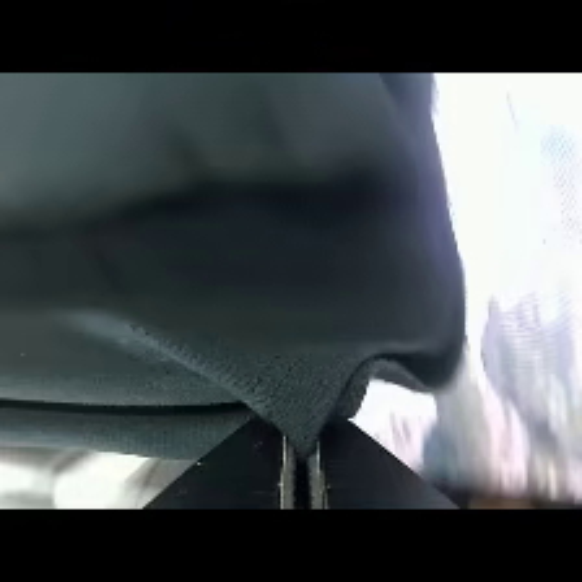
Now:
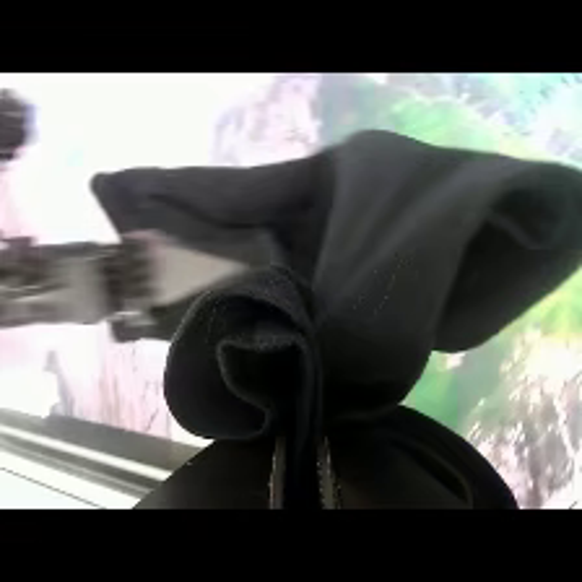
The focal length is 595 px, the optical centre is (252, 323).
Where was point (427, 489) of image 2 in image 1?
on the gripper
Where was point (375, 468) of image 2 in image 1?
on the gripper
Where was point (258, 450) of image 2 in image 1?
on the gripper
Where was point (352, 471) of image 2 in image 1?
on the gripper
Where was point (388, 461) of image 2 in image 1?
on the gripper
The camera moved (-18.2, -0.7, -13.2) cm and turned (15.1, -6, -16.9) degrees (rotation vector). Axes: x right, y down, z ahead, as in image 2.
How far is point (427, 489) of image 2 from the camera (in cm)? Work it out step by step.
Match in image 1: it moves with the camera, so can't triangulate
Estimated depth ≈ 10.5 cm
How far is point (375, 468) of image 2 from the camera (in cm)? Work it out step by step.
Match in image 1: it moves with the camera, so can't triangulate
Estimated depth ≈ 11.4 cm
